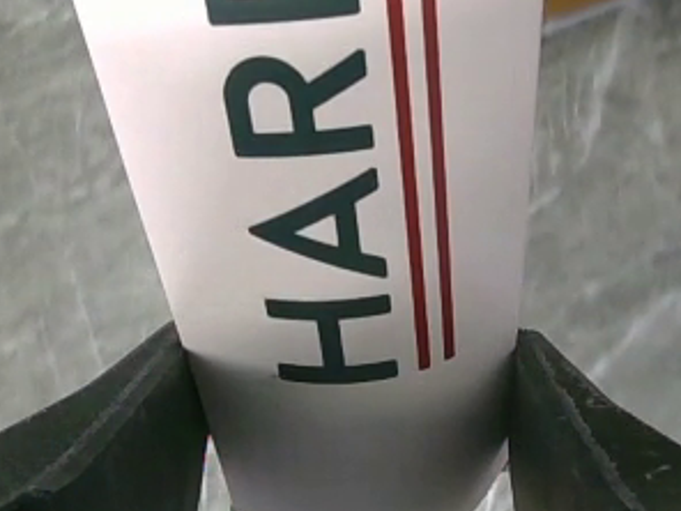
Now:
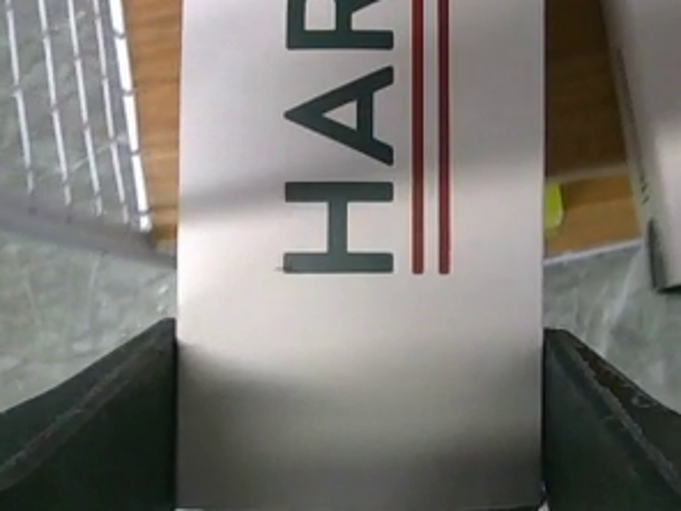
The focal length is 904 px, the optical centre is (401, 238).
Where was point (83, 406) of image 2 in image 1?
on the gripper
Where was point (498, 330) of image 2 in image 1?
moved
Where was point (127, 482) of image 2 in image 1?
on the gripper
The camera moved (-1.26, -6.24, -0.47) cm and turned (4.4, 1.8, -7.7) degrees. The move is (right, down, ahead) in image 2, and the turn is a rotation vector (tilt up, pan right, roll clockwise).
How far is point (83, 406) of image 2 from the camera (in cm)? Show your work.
In image 1: it moves with the camera, so can't triangulate
Estimated depth ≈ 10.3 cm
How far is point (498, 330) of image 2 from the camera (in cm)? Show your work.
In image 1: it moved, so can't triangulate
Estimated depth ≈ 13.3 cm
